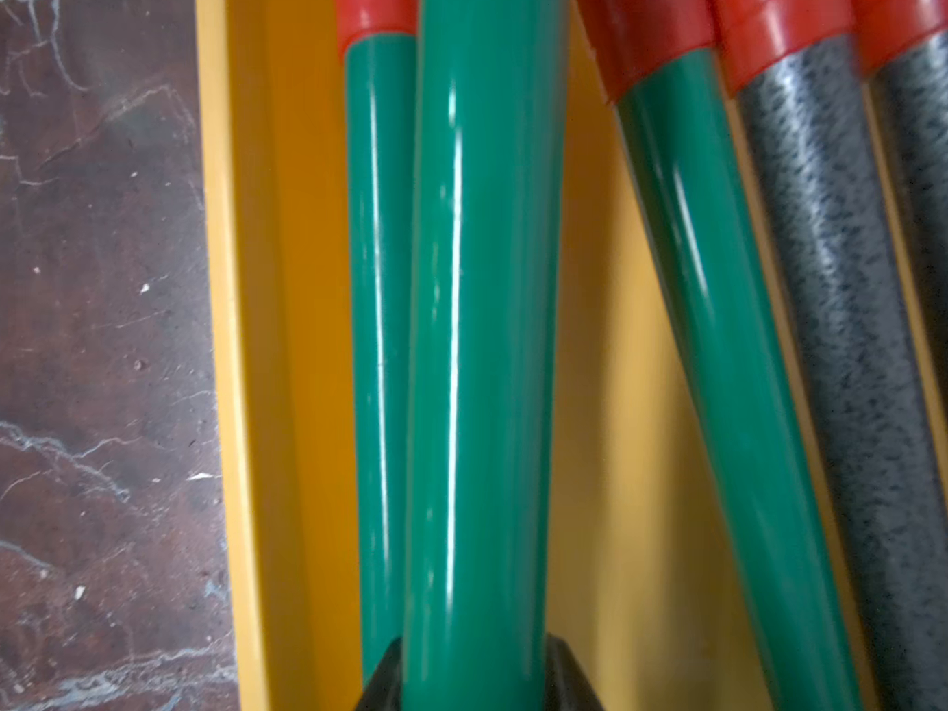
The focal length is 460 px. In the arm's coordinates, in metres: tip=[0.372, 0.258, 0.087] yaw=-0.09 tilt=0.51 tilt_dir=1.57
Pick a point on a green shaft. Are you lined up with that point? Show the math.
Green shaft: pixel (670, 111)
Spot straight below the gripper: (478, 657)
Error right in the image ≈ 0.039 m
Error up in the image ≈ 0.106 m
Image right, in the arm's axes = (cos(yaw), sin(yaw)) = (cos(-0.09), sin(-0.09)) = (0.996, -0.090)
Image up, in the arm's axes = (-sin(yaw), cos(yaw)) = (0.090, 0.996)
Move = error right · image right + error up · image up = 0.039 · (0.996, -0.090) + 0.106 · (0.090, 0.996) = (0.048, 0.102) m
Target = tip + move = (0.372, 0.258) + (0.048, 0.102) = (0.420, 0.360) m
Length of the move = √(0.048² + 0.102²) = 0.113 m
Lined up (within 0.02 m)? 0.113 ≥ 0.02, so no
